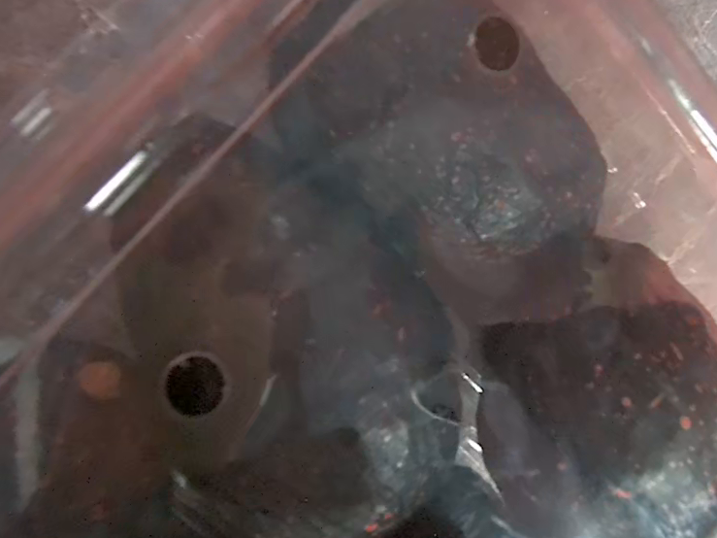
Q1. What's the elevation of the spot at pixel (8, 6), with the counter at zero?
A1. 0 millimeters

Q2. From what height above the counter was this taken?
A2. 180 millimeters

